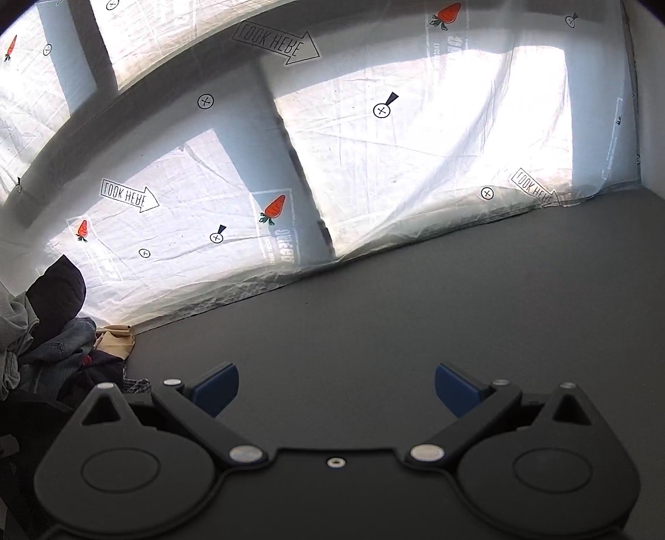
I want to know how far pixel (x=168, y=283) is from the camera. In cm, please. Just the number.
68
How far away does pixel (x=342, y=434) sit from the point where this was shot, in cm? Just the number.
36
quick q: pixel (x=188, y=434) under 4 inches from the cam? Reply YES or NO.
YES.
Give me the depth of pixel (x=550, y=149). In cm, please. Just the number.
52
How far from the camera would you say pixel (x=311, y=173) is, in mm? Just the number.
527
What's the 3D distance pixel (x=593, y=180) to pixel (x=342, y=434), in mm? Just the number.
773
